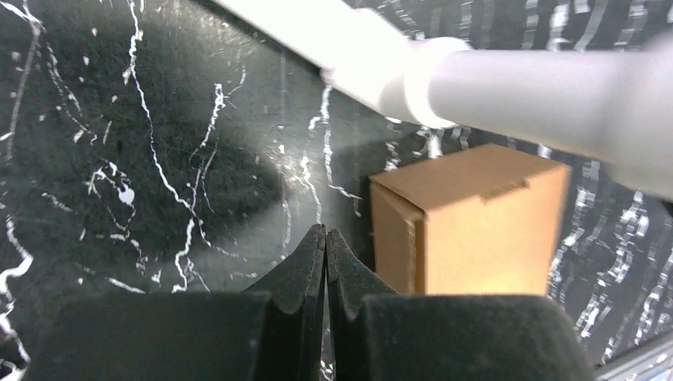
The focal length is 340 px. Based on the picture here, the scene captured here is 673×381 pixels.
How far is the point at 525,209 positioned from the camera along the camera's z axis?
17.1 centimetres

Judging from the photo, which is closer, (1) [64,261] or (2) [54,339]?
(2) [54,339]

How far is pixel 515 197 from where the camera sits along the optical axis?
0.536ft

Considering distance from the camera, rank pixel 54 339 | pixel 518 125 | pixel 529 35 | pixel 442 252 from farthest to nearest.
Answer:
1. pixel 529 35
2. pixel 442 252
3. pixel 518 125
4. pixel 54 339

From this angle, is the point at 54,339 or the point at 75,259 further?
the point at 75,259

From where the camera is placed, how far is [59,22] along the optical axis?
0.380 ft

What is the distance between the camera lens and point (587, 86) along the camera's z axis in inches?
2.98

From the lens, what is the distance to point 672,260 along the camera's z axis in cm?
40.5

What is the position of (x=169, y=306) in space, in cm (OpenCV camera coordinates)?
(-1.6, 1.1, 3.3)

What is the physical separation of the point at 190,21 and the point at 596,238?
369 millimetres

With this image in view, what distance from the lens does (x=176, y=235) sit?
157 millimetres

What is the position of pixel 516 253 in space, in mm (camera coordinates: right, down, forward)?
(98, 31, 179)

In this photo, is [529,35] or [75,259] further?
[529,35]

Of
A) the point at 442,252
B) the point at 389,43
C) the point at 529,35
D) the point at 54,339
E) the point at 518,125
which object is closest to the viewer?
the point at 54,339

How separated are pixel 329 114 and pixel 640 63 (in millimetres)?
117

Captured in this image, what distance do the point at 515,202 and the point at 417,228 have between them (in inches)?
2.15

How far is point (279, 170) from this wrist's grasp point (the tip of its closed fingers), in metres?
0.040

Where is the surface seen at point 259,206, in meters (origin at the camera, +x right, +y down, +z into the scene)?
(-0.035, 0.006, 0.169)

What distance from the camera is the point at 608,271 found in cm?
34.8

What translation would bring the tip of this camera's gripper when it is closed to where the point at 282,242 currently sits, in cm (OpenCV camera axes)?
(-2.2, 0.8, 3.1)

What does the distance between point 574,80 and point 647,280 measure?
18.23 inches

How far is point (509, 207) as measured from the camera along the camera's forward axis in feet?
0.539

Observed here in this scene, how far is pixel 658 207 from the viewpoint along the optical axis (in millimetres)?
345

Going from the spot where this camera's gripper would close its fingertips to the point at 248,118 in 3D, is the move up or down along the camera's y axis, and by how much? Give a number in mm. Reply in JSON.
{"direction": "up", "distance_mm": 51}

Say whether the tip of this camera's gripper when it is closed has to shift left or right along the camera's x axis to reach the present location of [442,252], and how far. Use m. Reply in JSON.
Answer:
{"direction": "right", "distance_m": 0.053}

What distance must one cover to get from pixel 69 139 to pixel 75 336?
0.127 metres

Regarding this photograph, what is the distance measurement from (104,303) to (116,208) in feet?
0.422
